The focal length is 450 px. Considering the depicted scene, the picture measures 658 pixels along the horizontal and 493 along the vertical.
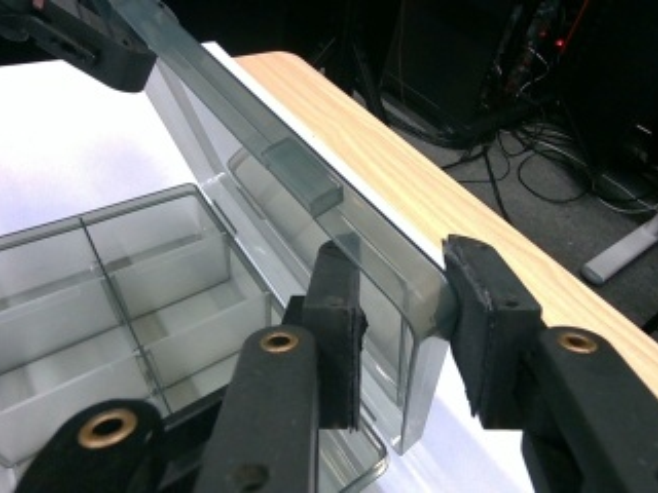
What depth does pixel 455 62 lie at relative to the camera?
140.6 cm

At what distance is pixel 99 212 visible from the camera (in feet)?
0.85

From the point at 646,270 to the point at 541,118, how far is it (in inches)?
29.73

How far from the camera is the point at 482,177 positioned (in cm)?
150.1

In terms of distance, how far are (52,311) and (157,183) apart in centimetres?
14.2

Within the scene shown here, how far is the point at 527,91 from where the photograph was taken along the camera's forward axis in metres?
1.70

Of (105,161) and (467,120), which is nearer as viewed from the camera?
(105,161)

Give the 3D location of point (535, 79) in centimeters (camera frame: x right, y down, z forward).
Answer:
(79.8, -64.8, 165.8)

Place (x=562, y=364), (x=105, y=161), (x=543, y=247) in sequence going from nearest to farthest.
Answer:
1. (x=562, y=364)
2. (x=105, y=161)
3. (x=543, y=247)

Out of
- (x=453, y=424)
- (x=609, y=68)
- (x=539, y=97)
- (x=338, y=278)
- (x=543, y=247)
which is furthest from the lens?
(x=539, y=97)

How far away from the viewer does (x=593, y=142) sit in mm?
1578

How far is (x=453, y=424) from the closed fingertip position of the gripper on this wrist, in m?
0.16

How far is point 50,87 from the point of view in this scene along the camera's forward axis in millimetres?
411

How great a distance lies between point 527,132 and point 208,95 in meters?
1.82

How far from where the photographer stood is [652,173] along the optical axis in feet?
5.10

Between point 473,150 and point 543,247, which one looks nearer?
point 543,247

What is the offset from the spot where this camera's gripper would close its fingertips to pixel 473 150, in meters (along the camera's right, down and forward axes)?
(0.517, -0.359, 1.496)

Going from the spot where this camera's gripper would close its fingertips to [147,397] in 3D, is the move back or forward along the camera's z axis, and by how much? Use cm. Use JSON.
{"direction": "forward", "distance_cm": 11.6}

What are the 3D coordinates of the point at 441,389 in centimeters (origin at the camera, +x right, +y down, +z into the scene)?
(6.4, 8.1, 24.9)

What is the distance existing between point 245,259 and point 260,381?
0.19 metres

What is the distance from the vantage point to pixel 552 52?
5.200 ft

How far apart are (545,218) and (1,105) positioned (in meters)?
1.40

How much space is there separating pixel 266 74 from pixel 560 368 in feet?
1.68

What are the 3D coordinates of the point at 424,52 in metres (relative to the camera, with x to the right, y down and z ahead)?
(0.313, -0.633, 1.430)

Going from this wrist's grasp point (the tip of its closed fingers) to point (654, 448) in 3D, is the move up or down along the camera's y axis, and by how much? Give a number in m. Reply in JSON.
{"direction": "down", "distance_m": 0.017}

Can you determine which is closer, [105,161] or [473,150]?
[105,161]

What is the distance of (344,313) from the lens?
0.247 ft
